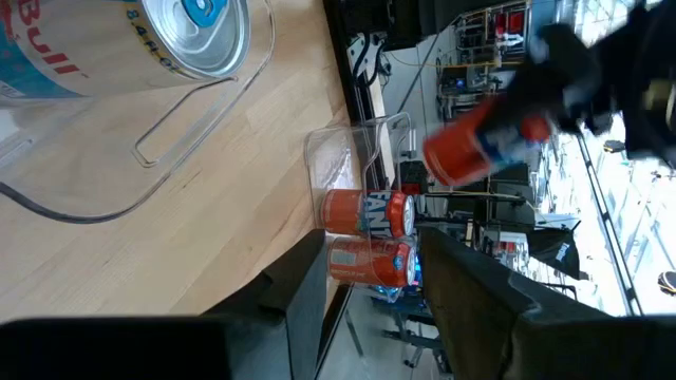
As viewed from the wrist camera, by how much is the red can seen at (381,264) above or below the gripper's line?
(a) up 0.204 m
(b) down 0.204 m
b
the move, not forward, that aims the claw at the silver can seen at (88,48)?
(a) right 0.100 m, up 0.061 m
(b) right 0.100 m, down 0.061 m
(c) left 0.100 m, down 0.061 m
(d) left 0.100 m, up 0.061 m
d
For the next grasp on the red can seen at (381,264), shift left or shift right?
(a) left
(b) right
b
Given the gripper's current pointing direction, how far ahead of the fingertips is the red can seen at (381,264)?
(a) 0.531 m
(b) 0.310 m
b
